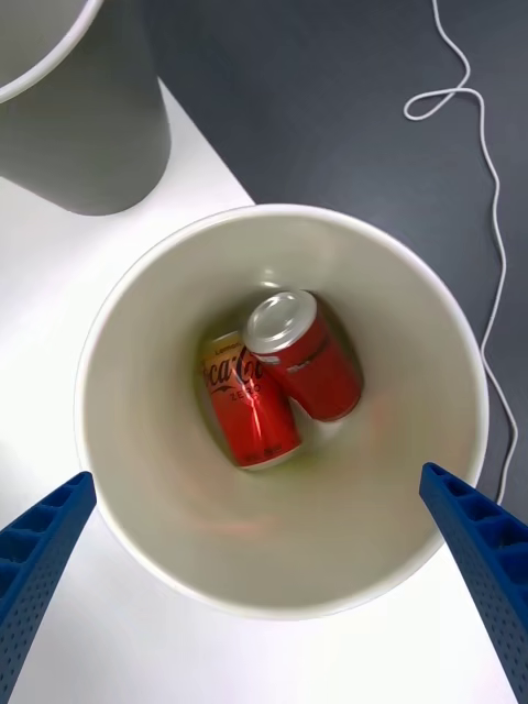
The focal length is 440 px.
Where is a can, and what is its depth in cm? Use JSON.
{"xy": [294, 338], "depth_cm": 33.8}
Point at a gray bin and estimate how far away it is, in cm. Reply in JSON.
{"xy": [81, 106], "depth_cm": 26.8}
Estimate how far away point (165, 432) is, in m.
0.32
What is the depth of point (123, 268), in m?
0.46
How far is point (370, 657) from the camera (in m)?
0.44
